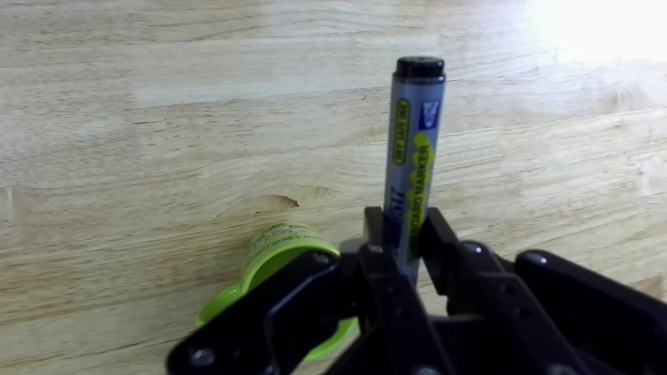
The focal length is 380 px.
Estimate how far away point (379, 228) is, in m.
0.147
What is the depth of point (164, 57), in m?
0.317
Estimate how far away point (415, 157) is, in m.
0.139
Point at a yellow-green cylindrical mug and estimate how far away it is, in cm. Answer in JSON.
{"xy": [283, 240], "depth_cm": 27.3}
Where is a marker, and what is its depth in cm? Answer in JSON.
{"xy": [418, 84], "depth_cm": 12.7}
